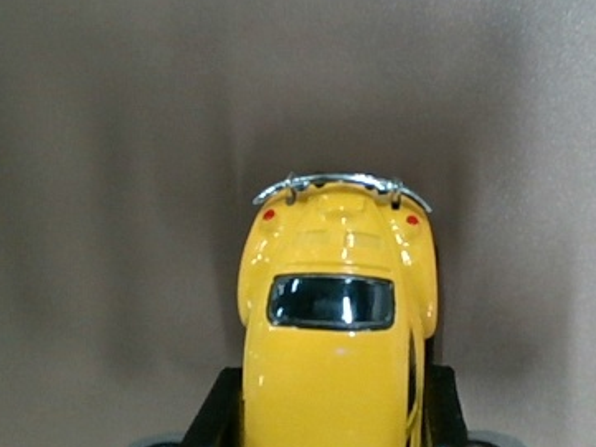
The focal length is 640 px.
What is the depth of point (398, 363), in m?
0.130
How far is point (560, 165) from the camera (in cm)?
14.5
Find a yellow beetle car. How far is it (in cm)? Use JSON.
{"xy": [339, 302], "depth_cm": 13.1}
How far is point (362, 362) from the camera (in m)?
0.129
